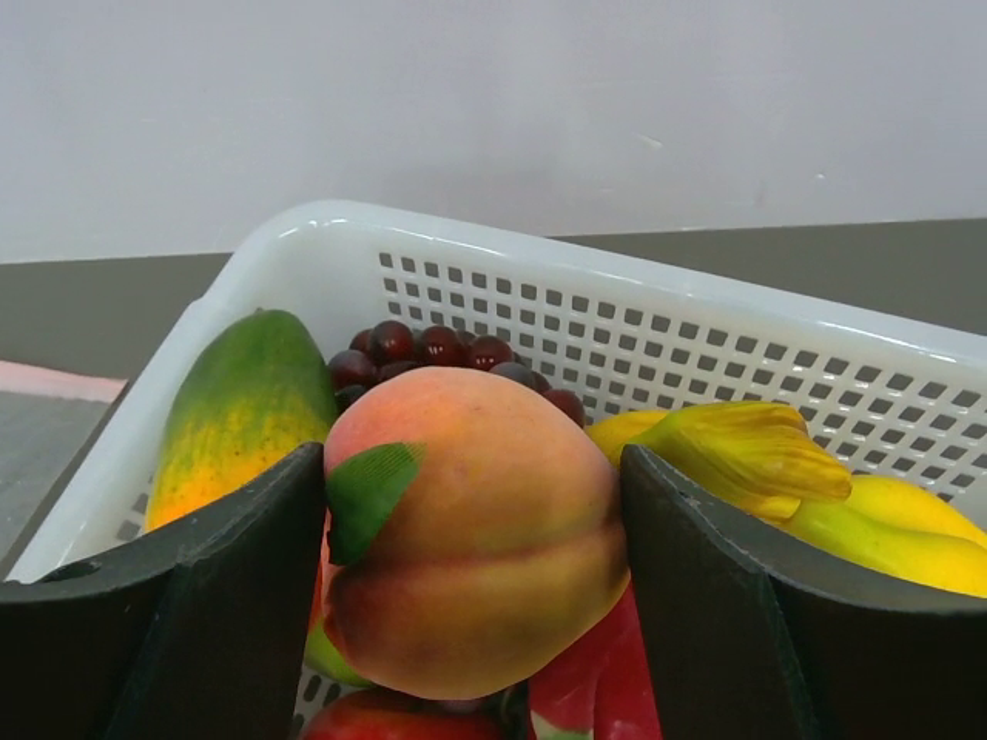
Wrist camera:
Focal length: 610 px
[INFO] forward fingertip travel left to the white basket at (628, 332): 84 mm
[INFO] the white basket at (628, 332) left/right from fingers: right 57 mm
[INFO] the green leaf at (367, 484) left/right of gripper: left
